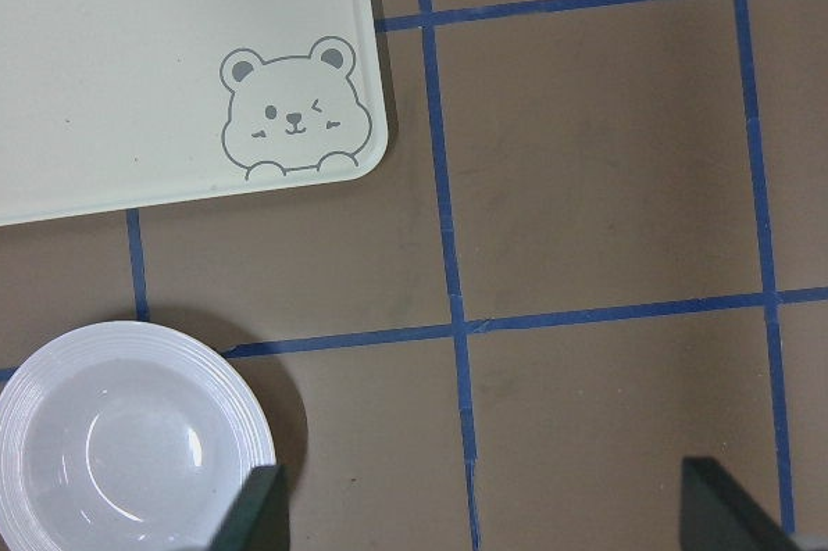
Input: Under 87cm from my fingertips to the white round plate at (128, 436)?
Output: Yes
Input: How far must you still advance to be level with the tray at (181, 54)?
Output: Roughly 0.359m ahead of the tips.
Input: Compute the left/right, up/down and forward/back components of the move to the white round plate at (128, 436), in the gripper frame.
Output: Move the gripper 0.250m left, 0.131m down and 0.329m forward.
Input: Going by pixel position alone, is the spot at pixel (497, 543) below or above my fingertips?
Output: The spot at pixel (497, 543) appears below the fingertips in the image.
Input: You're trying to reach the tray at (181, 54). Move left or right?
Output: left
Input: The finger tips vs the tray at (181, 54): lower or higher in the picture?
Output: The finger tips are lower in the picture.
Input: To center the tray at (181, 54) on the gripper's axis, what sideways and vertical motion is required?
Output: The alignment correction needed for the tray at (181, 54) in the tool frame is 0.207m left and 0.165m up.
